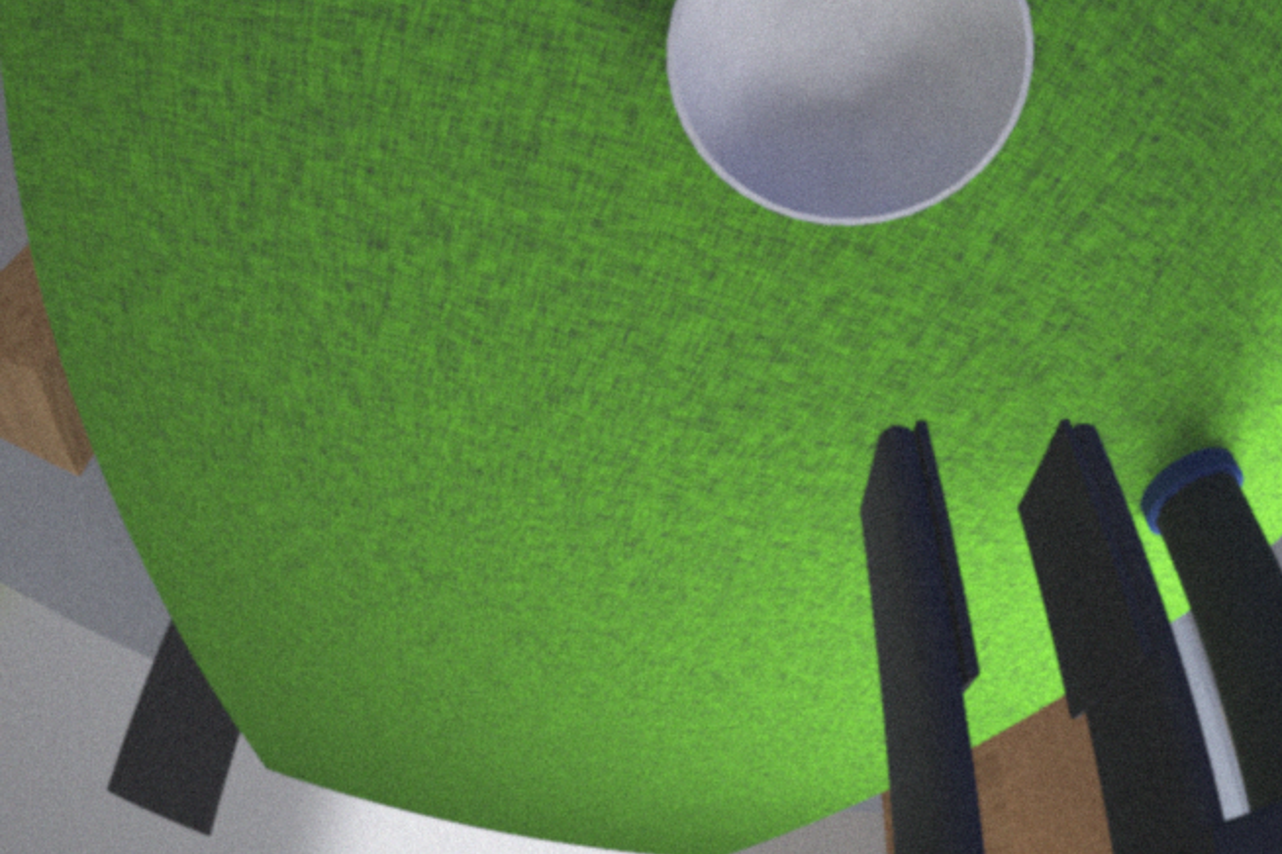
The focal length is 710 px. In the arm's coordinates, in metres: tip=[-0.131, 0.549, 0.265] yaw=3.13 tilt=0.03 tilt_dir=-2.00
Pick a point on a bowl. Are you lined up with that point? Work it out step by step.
Bowl: pixel (849, 51)
Spot straight below the gripper: (819, 55)
Gap right in the image ≈ 0.012 m
Gap up in the image ≈ 0.002 m
Image right, in the arm's axes = (cos(yaw), sin(yaw)) = (cos(3.13), sin(3.13)) = (-1.000, 0.012)
Image up, in the arm's axes = (-sin(yaw), cos(yaw)) = (-0.012, -1.000)
Move = gap right × image right + gap up × image up = 0.012 × (-1.000, 0.012) + 0.002 × (-0.012, -1.000) = (-0.012, -0.002) m
New position = tip + move = (-0.131, 0.549) + (-0.012, -0.002) = (-0.143, 0.547) m
Distance to move = √((-0.012)² + (-0.002)²) = 0.012 m
Lined up (within 0.02 m)? 0.012 < 0.02, so yes
